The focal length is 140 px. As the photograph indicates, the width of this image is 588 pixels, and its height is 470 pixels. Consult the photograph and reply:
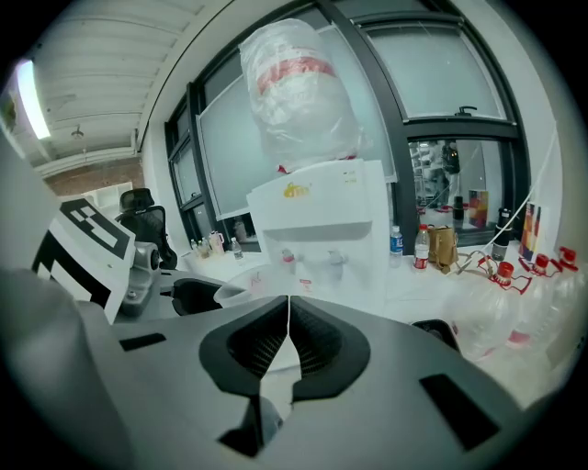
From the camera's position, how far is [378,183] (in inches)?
7.32

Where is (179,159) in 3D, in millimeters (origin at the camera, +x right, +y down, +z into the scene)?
(-1645, -1065, 1537)

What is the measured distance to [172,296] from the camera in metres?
0.096

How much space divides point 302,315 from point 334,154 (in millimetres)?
320

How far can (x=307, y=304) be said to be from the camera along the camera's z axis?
8.7 centimetres

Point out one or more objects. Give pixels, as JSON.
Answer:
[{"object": "cup", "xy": [241, 285]}]

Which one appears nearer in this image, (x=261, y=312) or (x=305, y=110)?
(x=261, y=312)

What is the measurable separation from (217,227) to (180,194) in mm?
1048

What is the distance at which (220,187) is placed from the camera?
129.0cm

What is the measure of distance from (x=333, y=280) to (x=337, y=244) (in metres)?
0.097

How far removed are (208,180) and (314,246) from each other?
1508 mm

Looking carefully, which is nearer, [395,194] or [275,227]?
[275,227]

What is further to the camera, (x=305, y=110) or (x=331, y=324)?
(x=305, y=110)

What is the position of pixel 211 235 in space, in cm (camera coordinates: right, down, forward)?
(-85.3, 2.9, 133.3)

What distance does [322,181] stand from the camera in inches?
8.77

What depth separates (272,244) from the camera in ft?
1.146

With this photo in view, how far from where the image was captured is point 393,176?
0.622 metres

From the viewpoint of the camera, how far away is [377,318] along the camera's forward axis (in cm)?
6.3
